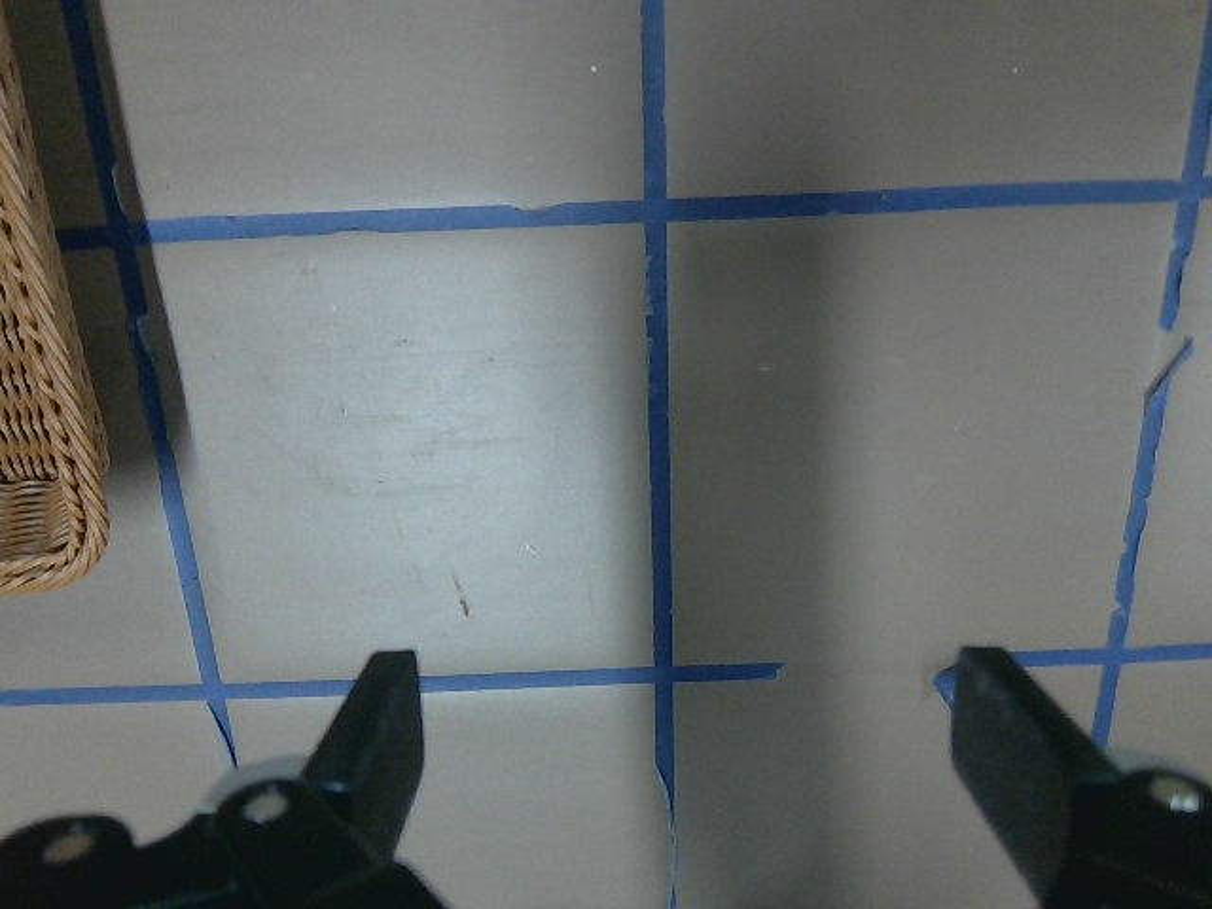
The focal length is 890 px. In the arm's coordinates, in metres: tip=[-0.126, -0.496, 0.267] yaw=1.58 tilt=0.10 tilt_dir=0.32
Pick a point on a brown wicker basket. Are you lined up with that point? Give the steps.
Brown wicker basket: at (52, 436)
Going straight down, the gripper lands at: (641, 365)
Gap right in the picture: about -0.247 m
Gap up in the picture: about -0.014 m
Picture right, in the arm's axes = (cos(yaw), sin(yaw)) = (cos(1.58), sin(1.58)) = (-0.009, 1.000)
Picture up, in the arm's axes = (-sin(yaw), cos(yaw)) = (-1.000, -0.009)
Move = gap right * picture right + gap up * picture up = -0.247 * (-0.009, 1.000) + (-0.014) * (-1.000, -0.009) = (0.016, -0.247) m
Goal = tip + move = (-0.126, -0.496) + (0.016, -0.247) = (-0.110, -0.743) m
Length of the move = sqrt(0.016^2 + (-0.247)^2) = 0.248 m
Lined up (within 0.02 m)? 0.248 >= 0.02, so no
